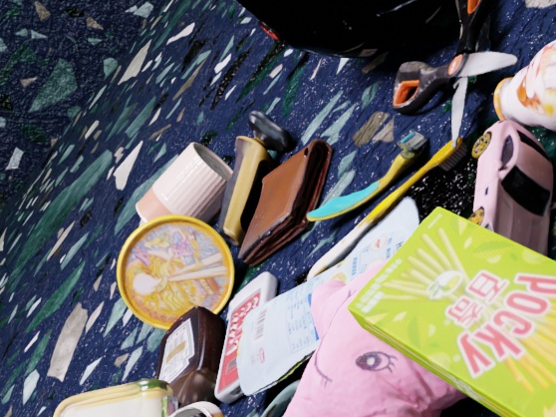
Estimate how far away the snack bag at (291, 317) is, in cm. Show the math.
Edge pixels: (237, 371), (420, 220)
True span ~ 18.8 cm
Span in the image = sqrt((420 - 237)**2 + (371 - 220)**2) = 237 px
Focal length ~ 910 px
Depth = focal length * true span / span in the image = 910 * 18.8 / 237 = 72.2 cm
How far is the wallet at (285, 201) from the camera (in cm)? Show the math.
Edge pixels: (325, 141), (243, 262)
True span ~ 15.0 cm
Span in the image = sqrt((325 - 243)**2 + (262 - 141)**2) = 146 px
Depth = focal length * true span / span in the image = 910 * 15.0 / 146 = 93.5 cm
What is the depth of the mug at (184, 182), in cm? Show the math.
Edge pixels: (207, 147), (141, 223)
True span ~ 12.6 cm
Span in the image = sqrt((207 - 141)**2 + (223 - 147)**2) = 101 px
Depth = focal length * true span / span in the image = 910 * 12.6 / 101 = 113.5 cm
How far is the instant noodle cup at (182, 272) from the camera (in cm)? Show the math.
Edge pixels: (115, 272), (234, 272)
True span ~ 12.7 cm
Span in the image = 234 - 115 = 119 px
Depth = focal length * true span / span in the image = 910 * 12.7 / 119 = 97.1 cm
